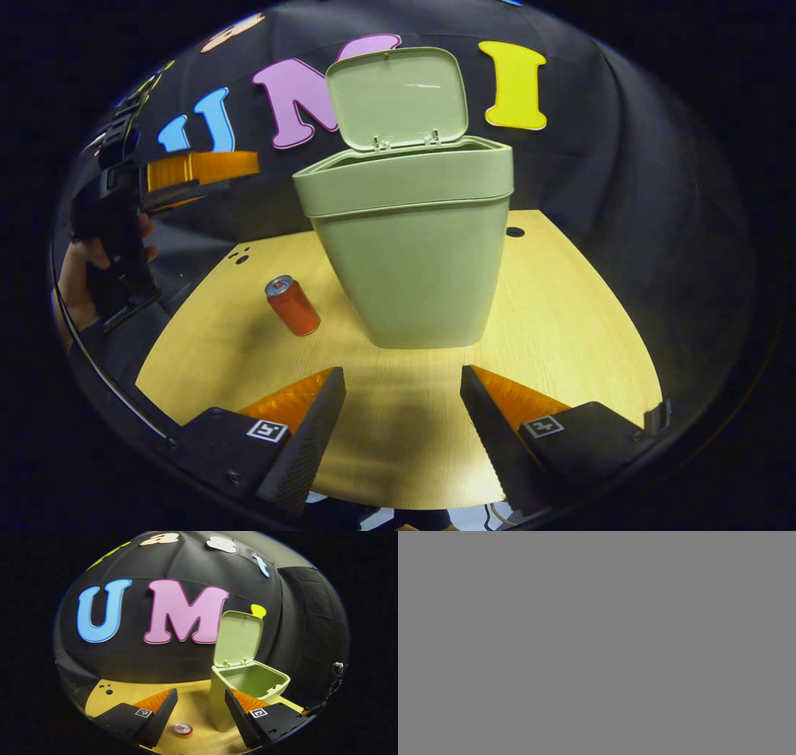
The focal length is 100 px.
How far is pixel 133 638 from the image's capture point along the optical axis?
35.8 cm

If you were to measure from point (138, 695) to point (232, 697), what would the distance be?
55.5cm

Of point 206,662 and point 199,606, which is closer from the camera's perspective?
point 199,606

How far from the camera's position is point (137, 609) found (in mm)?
317

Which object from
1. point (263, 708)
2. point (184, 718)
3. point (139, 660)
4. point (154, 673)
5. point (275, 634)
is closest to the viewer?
point (263, 708)

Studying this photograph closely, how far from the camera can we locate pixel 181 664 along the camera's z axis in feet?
1.614

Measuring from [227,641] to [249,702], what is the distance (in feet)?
0.708

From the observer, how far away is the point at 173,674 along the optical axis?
0.510 meters

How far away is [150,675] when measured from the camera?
468mm

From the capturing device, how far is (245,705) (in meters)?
0.089

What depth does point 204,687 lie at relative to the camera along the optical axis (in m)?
0.577

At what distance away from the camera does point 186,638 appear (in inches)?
17.02

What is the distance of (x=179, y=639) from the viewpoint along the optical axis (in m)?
0.426

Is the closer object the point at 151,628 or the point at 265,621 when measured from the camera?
the point at 151,628

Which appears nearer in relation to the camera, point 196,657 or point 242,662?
point 242,662

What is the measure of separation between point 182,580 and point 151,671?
51.1 cm

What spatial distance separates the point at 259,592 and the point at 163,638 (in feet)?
2.050

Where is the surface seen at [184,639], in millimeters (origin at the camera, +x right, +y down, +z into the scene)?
(-66, -31, 432)

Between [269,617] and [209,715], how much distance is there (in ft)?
2.475

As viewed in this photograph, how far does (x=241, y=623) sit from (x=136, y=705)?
325mm

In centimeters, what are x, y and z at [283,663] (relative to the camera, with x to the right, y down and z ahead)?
(67.0, 16.2, 58.4)

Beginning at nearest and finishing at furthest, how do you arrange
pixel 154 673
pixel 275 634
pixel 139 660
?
pixel 139 660
pixel 154 673
pixel 275 634

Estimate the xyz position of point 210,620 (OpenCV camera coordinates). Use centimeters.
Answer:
(4.6, -13.1, 42.9)
